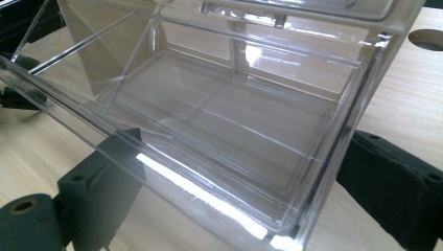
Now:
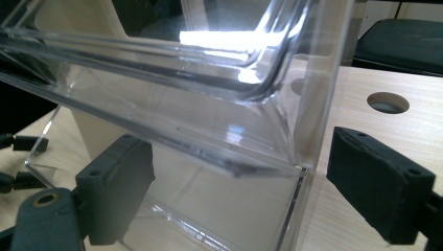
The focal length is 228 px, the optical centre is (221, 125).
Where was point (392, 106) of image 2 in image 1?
[435, 46]
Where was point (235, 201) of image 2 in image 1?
[251, 128]
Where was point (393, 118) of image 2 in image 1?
[436, 55]
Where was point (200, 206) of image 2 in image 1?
[211, 131]
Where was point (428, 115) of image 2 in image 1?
out of view
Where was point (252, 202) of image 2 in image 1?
[270, 130]
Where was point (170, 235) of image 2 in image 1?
[178, 158]
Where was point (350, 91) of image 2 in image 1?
hidden
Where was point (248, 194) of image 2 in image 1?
[266, 122]
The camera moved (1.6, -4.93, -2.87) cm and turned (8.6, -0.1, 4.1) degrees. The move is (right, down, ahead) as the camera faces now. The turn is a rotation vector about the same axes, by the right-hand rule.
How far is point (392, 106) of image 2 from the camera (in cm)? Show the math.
Match in image 1: (435, 46)
Lens distortion: small
With the camera's turn undone = (435, 46) rotated by (-8.6, 0.1, -4.1) degrees = (422, 68)
Shift in y = 68 − 106 = -38 px
Pixels from centre = 68 − 125 = -57 px
Depth = (focal length × move down − pixels from centre × move ahead) / shift = (228 × (-4.93) − (-57) × (-2.87)) / (-38) = (-1124.04 − 163.59) / (-38) = -1287.63 / (-38) = 33.9 cm
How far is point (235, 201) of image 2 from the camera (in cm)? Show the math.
Match in image 1: (251, 128)
Lens distortion: small
With the camera's turn undone = (251, 128) rotated by (-8.6, 0.1, -4.1) degrees = (253, 160)
Shift in y = 160 − 201 = -41 px
Pixels from centre = 160 − 125 = 35 px
Depth = (focal length × move down − pixels from centre × move ahead) / shift = (228 × (-4.93) − 35 × (-2.87)) / (-41) = (-1124.04 − (-100.45)) / (-41) = -1023.59 / (-41) = 25.0 cm
